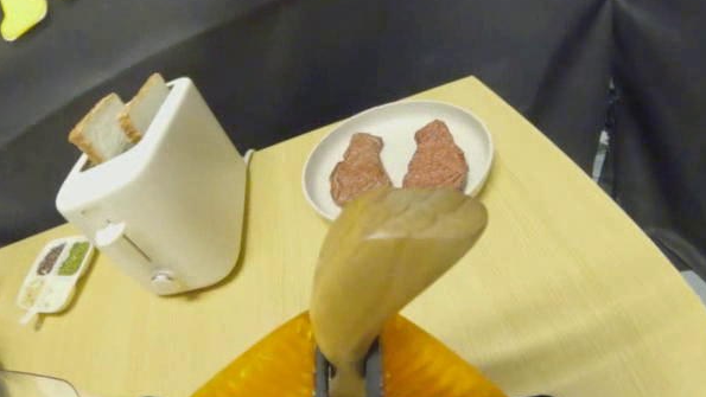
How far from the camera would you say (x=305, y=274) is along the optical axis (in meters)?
0.360

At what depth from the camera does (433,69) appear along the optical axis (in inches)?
25.48

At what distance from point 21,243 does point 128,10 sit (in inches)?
22.91

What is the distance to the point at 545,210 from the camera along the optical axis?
1.040ft

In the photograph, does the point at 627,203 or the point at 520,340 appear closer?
the point at 520,340

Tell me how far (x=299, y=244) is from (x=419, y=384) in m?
0.305

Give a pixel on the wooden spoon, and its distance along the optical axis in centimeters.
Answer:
[392,260], 8.3 centimeters

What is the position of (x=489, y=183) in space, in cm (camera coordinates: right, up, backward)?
(13.6, 1.5, -36.4)

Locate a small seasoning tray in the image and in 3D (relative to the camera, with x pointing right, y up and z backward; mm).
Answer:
(53,274), at (-453, -149, -442)

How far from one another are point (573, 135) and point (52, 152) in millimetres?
1161

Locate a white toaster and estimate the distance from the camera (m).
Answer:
[156,196], 0.299 m

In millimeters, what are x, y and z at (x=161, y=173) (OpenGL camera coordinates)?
(-165, 21, -303)

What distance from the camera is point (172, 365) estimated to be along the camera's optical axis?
1.017ft

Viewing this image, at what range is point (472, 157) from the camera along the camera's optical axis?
0.385 metres

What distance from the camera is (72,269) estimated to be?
440 mm

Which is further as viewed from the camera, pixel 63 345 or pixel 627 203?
pixel 627 203

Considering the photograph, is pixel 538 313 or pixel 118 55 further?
pixel 118 55

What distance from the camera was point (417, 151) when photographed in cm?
41.6

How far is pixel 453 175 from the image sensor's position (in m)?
0.369

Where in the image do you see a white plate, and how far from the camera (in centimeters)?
(463,125), 41.8 centimeters

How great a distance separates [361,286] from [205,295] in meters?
0.337
